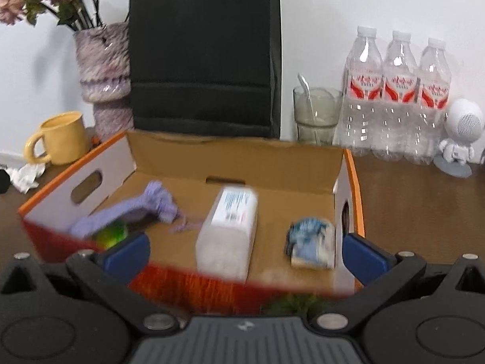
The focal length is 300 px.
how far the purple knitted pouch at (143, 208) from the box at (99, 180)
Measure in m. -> 0.106 m.
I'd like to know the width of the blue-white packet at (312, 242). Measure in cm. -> 5.0 cm.
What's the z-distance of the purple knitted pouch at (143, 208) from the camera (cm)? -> 32.4 cm.
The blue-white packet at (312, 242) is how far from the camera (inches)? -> 11.0 in.
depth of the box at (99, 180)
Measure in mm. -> 376 mm.
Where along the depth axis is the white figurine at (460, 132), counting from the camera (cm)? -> 41.3 cm.
